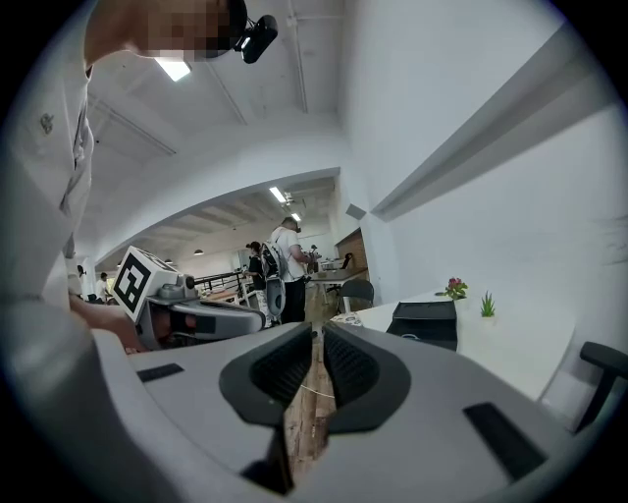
Operator: I need to know which is nearer the camera, the surface at (289, 196) or the surface at (195, 172).
Robot: surface at (195, 172)
Operator: Measure how far the surface at (410, 163) and the surface at (185, 245) are from each other. In centimeters, please. Leave out the unit.
Robot: 697
Operator: Give me the range from the camera to the surface at (344, 274). In centimeters, please. Leave out the unit.
Robot: 235
Operator: camera to the surface at (395, 254) distance pls
In centimeters, please. Leave out the unit.
Robot: 146
Operator: Between the surface at (183, 249) and the surface at (410, 163), which is at greater depth?
Robot: surface at (183, 249)
Operator: Distance of the surface at (183, 249) relative to the surface at (289, 196) (centimeters)? Leave out the unit.
Robot: 481
